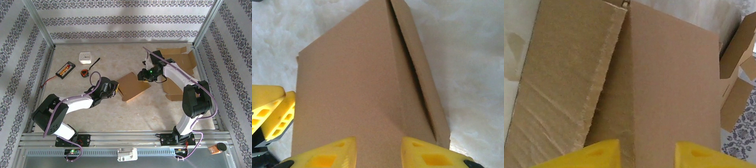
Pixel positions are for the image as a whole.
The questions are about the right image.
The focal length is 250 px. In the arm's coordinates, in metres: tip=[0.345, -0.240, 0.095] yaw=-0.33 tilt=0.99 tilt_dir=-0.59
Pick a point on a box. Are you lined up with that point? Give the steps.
Box: pixel (661, 79)
Spot straight below the gripper: (591, 117)
Gap right in the image ~ 0.035 m
Gap up in the image ~ 0.003 m
Image right, in the arm's axes = (cos(yaw), sin(yaw)) = (cos(-0.33), sin(-0.33)) = (0.946, -0.324)
Image up, in the arm's axes = (-sin(yaw), cos(yaw)) = (0.324, 0.946)
Move = gap right * image right + gap up * image up = 0.035 * (0.946, -0.324) + 0.003 * (0.324, 0.946) = (0.034, -0.009) m
Target = tip + move = (0.345, -0.240) + (0.034, -0.009) = (0.379, -0.249) m
Distance to move = sqrt(0.034**2 + (-0.009)**2) = 0.035 m
Lined up (within 0.02 m)? 0.035 >= 0.02, so no
